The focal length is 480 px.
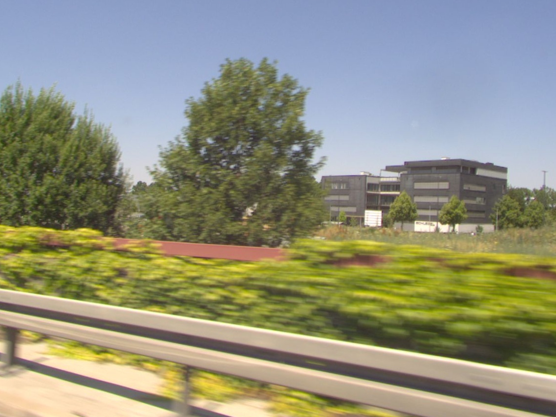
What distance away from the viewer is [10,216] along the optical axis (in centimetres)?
1706

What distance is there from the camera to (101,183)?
1984cm

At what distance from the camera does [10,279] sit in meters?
5.35

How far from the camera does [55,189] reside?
17055 millimetres

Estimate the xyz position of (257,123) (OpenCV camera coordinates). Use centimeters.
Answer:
(-65, -256, 1493)

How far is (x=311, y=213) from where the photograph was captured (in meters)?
15.5

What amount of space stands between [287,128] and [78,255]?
10.1 meters

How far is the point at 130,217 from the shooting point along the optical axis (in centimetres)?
2053

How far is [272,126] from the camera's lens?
14573mm

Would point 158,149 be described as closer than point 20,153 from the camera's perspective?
Yes

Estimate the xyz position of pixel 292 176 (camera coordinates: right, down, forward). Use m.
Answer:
(0.47, -1.03, 15.88)

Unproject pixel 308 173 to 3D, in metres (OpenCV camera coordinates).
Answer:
(1.03, -1.18, 16.96)

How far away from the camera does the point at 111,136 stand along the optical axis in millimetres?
20493

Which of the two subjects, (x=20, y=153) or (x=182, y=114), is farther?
(x=20, y=153)

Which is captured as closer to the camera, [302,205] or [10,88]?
[302,205]

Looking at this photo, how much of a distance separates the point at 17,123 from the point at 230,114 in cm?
940

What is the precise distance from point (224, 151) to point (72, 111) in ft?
28.1

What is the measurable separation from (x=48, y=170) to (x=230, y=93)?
8856 millimetres

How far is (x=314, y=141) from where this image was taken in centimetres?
1633

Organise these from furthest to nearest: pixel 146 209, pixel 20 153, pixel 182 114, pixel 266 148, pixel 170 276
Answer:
pixel 20 153 > pixel 146 209 > pixel 182 114 > pixel 266 148 > pixel 170 276

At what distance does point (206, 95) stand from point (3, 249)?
10465 millimetres

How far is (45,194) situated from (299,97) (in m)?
10.1

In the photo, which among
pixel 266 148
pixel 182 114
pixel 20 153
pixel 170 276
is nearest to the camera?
pixel 170 276
